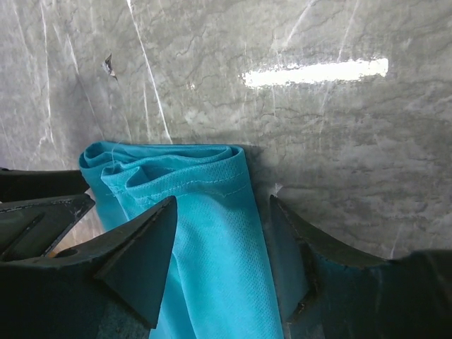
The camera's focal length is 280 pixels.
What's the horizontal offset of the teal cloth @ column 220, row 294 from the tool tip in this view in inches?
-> 0.1 inches to the left.
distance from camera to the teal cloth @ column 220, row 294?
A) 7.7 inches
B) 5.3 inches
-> A
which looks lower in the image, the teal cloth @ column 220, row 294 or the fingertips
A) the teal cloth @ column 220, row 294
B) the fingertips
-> A
